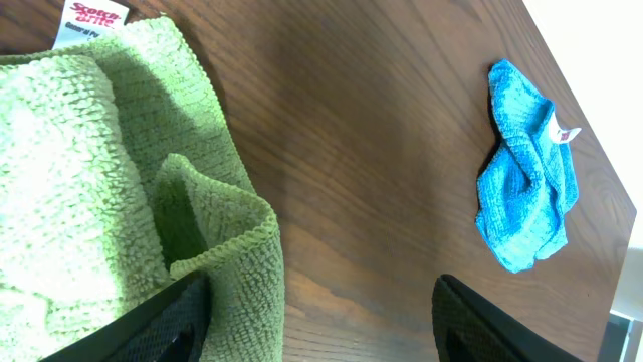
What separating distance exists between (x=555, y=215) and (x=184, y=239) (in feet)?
1.10

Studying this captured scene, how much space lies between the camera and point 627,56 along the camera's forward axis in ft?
1.17

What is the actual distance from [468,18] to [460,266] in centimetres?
22.7

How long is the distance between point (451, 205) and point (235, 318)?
0.25 meters

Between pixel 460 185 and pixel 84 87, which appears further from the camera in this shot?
pixel 460 185

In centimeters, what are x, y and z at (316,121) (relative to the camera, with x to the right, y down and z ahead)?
(-0.1, -3.7, 20.9)

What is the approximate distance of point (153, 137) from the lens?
146 mm

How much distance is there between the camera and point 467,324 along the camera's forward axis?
7.3 centimetres

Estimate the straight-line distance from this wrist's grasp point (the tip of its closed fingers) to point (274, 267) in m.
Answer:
0.01

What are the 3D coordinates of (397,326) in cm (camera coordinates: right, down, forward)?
(6.6, 12.2, 27.1)

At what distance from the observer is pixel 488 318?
0.07 meters

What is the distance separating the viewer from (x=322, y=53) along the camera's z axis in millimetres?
207

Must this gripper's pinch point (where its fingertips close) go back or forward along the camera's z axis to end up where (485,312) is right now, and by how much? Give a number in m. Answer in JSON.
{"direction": "back", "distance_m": 0.025}

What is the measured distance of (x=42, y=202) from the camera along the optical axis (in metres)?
0.11

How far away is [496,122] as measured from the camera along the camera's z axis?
0.989ft

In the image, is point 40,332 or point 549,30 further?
point 549,30

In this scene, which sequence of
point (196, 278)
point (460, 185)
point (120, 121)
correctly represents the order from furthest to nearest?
point (460, 185)
point (120, 121)
point (196, 278)

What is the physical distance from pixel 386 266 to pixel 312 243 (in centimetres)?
7.5

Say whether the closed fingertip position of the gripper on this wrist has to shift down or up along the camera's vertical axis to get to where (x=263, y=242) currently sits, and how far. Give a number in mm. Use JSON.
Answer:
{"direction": "up", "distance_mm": 17}

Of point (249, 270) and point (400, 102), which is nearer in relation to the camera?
point (249, 270)

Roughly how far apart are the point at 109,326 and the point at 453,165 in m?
0.28

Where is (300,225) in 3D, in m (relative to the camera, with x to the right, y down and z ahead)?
(-0.011, 0.030, 0.210)

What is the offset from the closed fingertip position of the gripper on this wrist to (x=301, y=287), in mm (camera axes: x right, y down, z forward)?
(-11, 36, 120)

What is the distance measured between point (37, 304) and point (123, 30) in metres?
0.11

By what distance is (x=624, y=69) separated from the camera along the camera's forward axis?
1.214 ft

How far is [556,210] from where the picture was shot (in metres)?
0.31

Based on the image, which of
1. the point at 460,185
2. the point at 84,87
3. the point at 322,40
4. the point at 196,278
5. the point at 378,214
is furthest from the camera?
the point at 460,185
